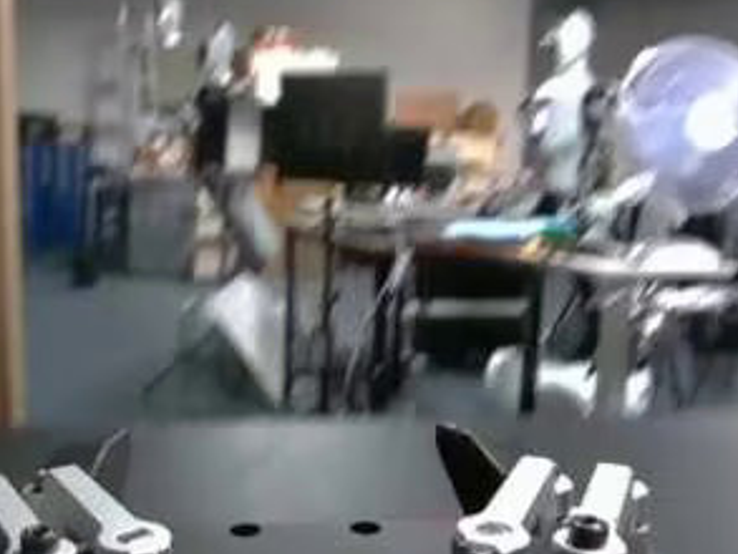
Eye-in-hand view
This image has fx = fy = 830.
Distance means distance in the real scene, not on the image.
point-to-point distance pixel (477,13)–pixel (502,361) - 4.23 m
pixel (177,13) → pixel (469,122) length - 2.49 m
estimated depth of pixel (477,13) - 6.66 m
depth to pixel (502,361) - 3.20 m
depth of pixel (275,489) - 0.54 m
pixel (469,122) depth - 6.77 m
